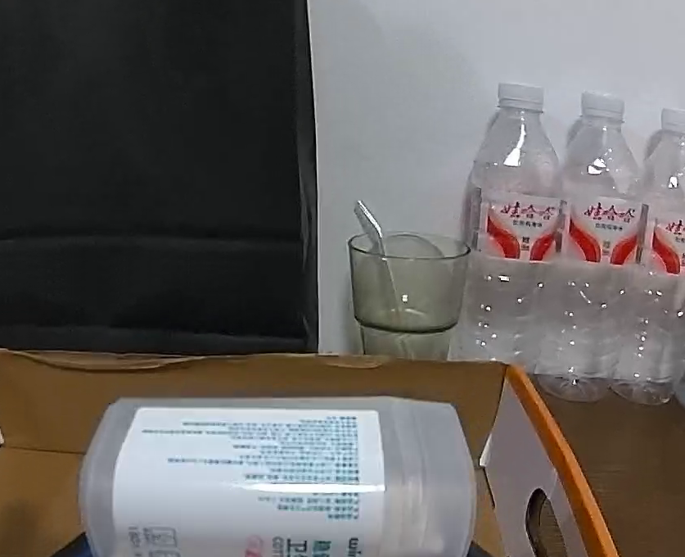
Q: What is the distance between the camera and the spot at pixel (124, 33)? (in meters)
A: About 0.35 meters.
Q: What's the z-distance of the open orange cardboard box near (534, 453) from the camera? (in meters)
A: The depth is 0.27 meters.
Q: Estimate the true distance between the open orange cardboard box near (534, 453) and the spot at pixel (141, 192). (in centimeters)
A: Around 27 centimeters.
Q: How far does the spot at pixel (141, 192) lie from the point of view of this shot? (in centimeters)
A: Somewhere near 37 centimeters.
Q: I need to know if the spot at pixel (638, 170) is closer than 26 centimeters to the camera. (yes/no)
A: No.
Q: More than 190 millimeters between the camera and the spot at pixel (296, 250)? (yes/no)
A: Yes.
